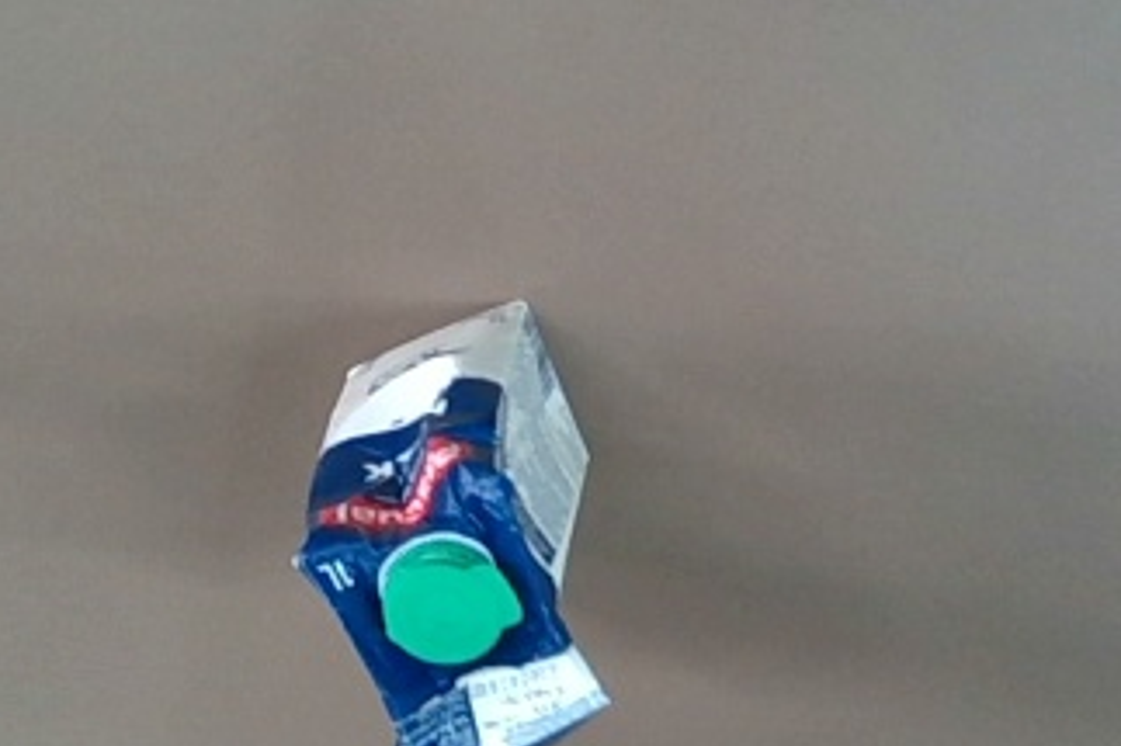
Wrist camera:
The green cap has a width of 1.3 inches.
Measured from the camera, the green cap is 13.3 inches away.
